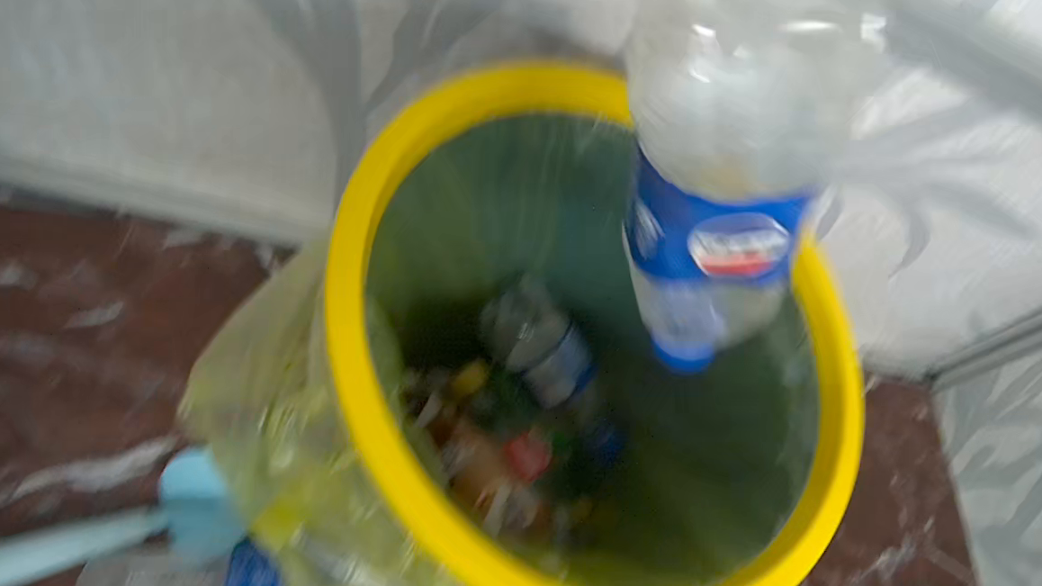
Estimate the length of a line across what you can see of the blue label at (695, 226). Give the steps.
Physical span ≈ 7.6 cm
Endpoints: (629, 210), (793, 250)
Apparent span = √((793 − 629)² + (250 − 210)²) = 169 px
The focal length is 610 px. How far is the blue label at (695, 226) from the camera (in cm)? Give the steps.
Distance from the camera = focal length × physical span ÷ apparent span = 610 × 7.6 ÷ 169 = 27.4 cm
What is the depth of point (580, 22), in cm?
40.5
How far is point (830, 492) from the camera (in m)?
0.29
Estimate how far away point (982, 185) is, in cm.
56.4
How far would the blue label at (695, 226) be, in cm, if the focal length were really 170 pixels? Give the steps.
Distance from the camera = focal length × physical span ÷ apparent span = 170 × 7.6 ÷ 169 = 7.6 cm
